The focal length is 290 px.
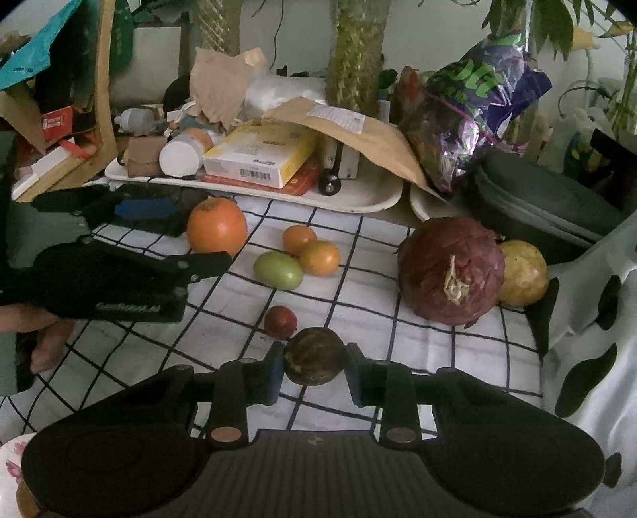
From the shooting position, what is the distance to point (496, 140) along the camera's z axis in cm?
25.5

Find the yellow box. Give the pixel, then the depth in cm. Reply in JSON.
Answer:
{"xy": [259, 155], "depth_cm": 30.9}

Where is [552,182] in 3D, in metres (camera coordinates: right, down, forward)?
(0.247, -0.099, 0.224)

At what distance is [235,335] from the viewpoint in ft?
0.648

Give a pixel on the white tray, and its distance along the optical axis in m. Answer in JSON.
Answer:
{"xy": [370, 199], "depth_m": 0.298}

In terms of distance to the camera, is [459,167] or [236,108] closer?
[459,167]

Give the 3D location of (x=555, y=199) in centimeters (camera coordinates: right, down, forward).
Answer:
(22.0, -7.2, 20.0)

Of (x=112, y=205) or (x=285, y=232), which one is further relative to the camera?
(x=285, y=232)

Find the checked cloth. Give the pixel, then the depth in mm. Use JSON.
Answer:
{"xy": [358, 319], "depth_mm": 208}

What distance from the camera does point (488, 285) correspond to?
16.3 centimetres

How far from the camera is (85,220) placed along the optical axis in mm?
151

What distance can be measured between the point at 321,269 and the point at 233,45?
1.334 ft

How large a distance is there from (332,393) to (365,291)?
0.086 meters

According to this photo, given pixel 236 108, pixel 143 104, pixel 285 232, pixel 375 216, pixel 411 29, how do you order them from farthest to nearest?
pixel 143 104, pixel 411 29, pixel 236 108, pixel 375 216, pixel 285 232

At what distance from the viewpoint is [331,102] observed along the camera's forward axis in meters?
0.354

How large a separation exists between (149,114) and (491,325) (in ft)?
3.067

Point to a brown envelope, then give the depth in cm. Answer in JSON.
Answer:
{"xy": [370, 135], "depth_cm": 27.1}

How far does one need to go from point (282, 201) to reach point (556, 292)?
0.278 metres

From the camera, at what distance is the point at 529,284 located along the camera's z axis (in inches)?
7.42

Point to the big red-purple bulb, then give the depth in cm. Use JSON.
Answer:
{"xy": [452, 271], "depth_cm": 16.2}

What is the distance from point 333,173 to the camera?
319 millimetres

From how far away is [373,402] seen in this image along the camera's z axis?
0.312 ft

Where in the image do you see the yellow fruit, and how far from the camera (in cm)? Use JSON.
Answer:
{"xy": [526, 273], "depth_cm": 18.8}
